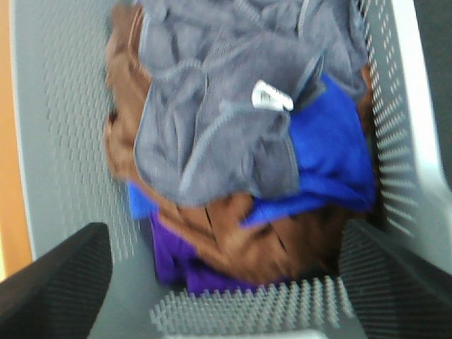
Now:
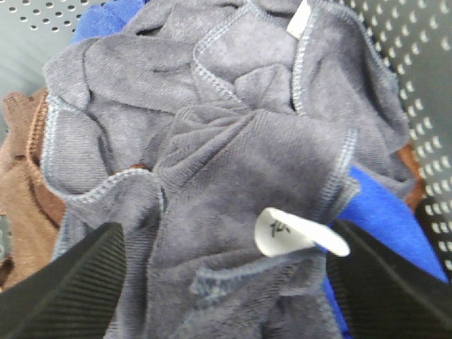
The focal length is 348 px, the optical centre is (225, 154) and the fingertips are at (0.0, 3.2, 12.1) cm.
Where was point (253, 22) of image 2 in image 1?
out of view
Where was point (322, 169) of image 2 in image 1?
[298, 71]
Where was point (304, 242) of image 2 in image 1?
[278, 106]
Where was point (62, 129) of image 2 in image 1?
[151, 32]
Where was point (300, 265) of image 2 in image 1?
[275, 119]
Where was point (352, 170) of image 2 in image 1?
[324, 78]
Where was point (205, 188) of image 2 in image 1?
[231, 76]
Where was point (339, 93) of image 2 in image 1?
[327, 26]
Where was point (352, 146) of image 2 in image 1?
[317, 58]
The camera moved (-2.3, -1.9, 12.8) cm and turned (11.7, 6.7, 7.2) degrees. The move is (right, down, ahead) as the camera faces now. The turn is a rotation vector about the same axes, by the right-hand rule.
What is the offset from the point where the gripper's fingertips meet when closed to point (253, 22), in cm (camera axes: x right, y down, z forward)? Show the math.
Match in image 1: out of view, so can't triangulate
Estimated depth ≈ 22.7 cm
Right of the camera = (x − centre x) × depth / focal length = (253 − 225) × 22.7 / 348 = 1.8 cm
Down from the camera = (y − centre y) × depth / focal length = (22 − 154) × 22.7 / 348 = -8.6 cm
From the fingertips = (right, down, depth) − fingertips = (1.8, -8.6, 22.7) − (0.0, 3.2, 12.1) = (1.8, -11.8, 10.6) cm
Between the fingers? no
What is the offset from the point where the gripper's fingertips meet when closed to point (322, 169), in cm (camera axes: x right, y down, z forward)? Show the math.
Match in image 1: (298, 71)
Lens distortion: small
Corrected for the turn = (298, 71) rotated by (-11.7, -6.7, -7.2) degrees = (249, 139)
Disparity in x = 249 − 322 = -73 px
Pixels from centre = 249 − 225 = 24 px
Depth = (focal length × move right − pixels from centre × move ahead) / disparity = (348 × (-2.3) − 24 × 12.8) / (-73) = (-800.4 − 307.2) / (-73) = -1107.6 / (-73) = 15.2 cm
Right of the camera = (x − centre x) × depth / focal length = (322 − 225) × 15.2 / 348 = 4.2 cm
Down from the camera = (y − centre y) × depth / focal length = (169 − 154) × 15.2 / 348 = 0.7 cm
From the fingertips = (right, down, depth) − fingertips = (4.2, 0.7, 15.2) − (0.0, 3.2, 12.1) = (4.2, -2.5, 3.1) cm
Between the fingers? no
